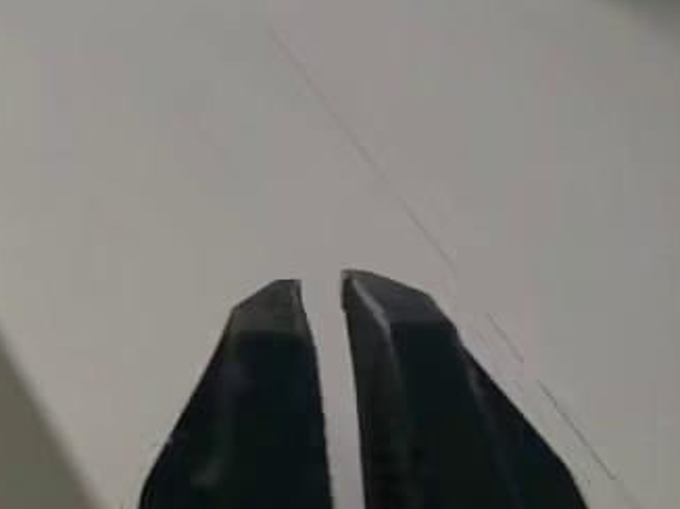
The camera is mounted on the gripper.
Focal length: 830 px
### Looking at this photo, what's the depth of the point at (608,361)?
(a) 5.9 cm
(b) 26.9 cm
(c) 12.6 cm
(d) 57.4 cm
(b)

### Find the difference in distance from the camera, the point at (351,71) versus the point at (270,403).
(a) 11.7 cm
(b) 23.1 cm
(b)

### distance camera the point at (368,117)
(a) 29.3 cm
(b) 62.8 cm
(a)

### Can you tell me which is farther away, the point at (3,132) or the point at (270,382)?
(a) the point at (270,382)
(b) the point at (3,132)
(b)

